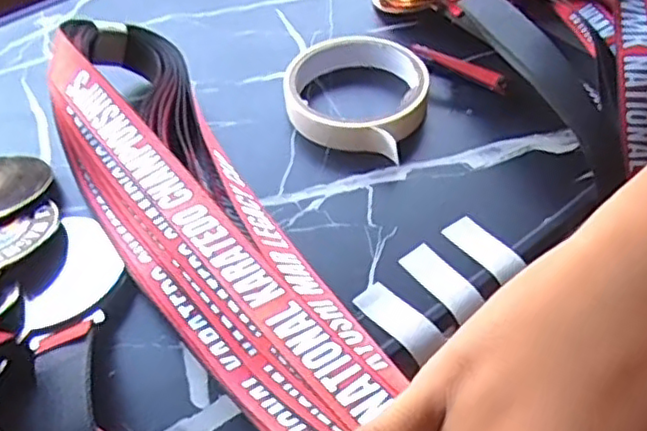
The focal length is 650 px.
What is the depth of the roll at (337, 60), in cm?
41.1
